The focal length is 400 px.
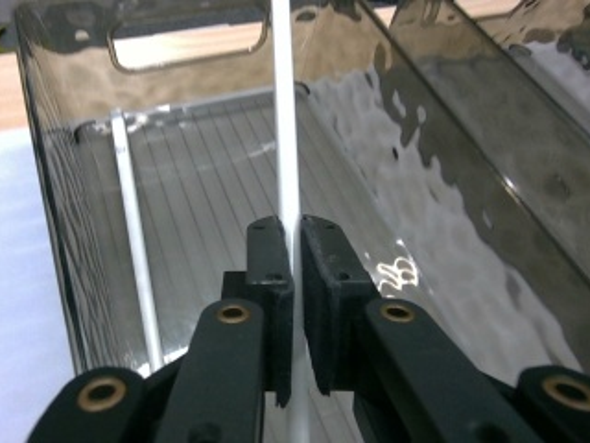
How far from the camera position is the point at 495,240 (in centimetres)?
16.4

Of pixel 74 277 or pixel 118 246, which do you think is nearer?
pixel 74 277

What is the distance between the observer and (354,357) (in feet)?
0.250

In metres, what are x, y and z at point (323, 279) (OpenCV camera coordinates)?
(0.005, 0.011, 0.079)

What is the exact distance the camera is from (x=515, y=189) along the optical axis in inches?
6.02

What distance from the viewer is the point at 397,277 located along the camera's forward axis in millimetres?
209

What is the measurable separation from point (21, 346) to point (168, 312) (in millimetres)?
62

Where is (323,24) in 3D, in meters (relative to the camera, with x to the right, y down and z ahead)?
(0.016, -0.112, 0.228)

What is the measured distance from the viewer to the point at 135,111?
230 millimetres

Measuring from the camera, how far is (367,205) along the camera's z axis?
0.746 ft

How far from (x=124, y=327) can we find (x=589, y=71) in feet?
1.173

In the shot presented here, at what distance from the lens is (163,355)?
166 millimetres

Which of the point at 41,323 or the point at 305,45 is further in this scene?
the point at 305,45

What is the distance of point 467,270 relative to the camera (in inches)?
7.15

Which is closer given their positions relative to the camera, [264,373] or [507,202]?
[264,373]

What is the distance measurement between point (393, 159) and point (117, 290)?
0.148m

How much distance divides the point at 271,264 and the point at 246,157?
0.156 m
